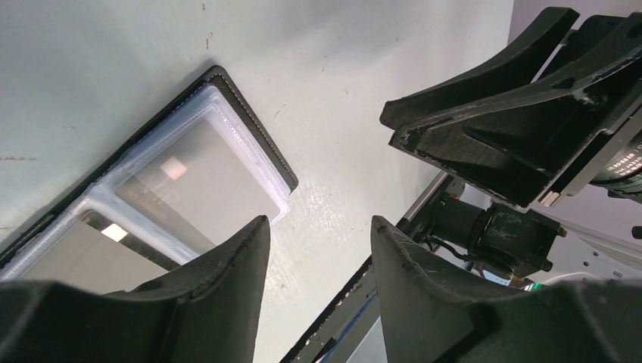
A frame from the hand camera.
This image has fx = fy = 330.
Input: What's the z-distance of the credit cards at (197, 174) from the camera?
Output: 181 millimeters.
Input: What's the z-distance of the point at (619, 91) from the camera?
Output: 145 millimeters.
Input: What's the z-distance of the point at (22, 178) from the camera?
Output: 126 millimeters.
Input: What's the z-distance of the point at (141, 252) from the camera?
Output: 170 millimeters.
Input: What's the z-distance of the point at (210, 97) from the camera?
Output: 170 millimeters.
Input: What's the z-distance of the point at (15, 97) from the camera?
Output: 117 millimeters.
